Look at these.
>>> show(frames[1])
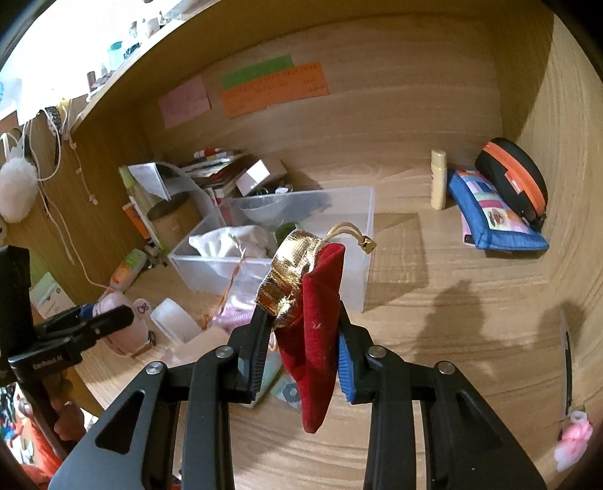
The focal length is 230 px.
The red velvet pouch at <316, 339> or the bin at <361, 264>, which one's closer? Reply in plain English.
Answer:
The red velvet pouch.
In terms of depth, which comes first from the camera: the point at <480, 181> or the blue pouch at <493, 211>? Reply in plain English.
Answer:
The closer one is the blue pouch at <493, 211>.
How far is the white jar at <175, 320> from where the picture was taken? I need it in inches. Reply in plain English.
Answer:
It's roughly 8.5in from the lens.
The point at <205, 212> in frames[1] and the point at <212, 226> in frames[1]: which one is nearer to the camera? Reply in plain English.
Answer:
The point at <212, 226> in frames[1] is closer to the camera.
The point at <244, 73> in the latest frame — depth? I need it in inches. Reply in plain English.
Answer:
Roughly 13.0in.
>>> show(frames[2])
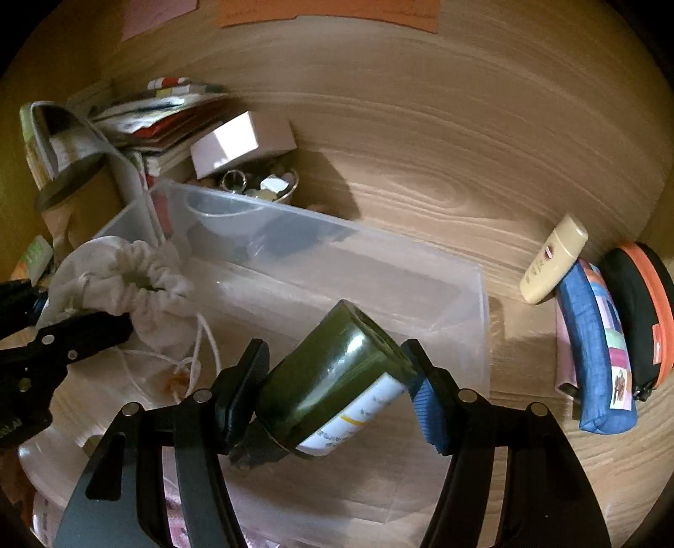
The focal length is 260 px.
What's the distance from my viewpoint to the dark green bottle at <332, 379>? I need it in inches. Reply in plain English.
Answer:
Somewhere near 3.0in.
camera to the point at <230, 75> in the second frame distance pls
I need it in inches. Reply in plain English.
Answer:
It's about 7.4in away.
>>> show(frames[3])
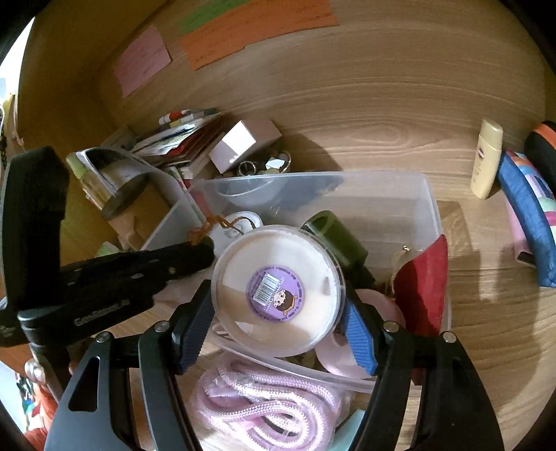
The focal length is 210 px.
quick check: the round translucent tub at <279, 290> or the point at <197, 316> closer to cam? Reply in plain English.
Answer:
Going with the point at <197, 316>.
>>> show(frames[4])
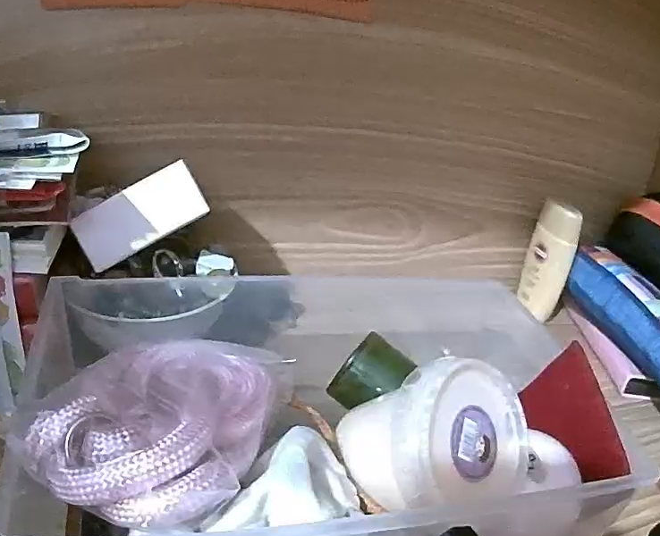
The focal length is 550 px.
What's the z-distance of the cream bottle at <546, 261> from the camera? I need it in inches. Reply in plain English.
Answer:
Estimated at 17.3in.
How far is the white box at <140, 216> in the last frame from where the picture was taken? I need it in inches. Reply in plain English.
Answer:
The depth is 11.8in.
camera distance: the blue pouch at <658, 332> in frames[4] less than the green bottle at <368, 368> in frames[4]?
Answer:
No
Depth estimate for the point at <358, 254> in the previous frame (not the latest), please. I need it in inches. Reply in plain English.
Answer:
It's 6.3in away.
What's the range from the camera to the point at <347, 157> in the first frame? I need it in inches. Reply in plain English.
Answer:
It's about 15.5in away.
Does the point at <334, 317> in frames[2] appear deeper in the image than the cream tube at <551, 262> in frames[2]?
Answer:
No
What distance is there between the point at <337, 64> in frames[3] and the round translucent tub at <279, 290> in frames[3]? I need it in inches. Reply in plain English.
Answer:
The distance is about 9.6in.
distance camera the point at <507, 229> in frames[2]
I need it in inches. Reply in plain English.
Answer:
Its depth is about 8.9in.
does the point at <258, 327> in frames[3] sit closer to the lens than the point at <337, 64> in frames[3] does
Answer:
Yes
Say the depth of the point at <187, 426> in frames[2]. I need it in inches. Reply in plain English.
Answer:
I'd estimate 2.3in.
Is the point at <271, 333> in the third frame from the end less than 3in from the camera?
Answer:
No
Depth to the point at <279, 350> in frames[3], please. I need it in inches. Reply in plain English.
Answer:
The camera is 3.9in from the point at <279, 350> in frames[3].
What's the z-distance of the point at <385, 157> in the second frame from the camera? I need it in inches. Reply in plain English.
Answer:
Close to 8.7in.
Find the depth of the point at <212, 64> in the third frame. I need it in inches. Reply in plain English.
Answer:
Somewhere near 8.7in.
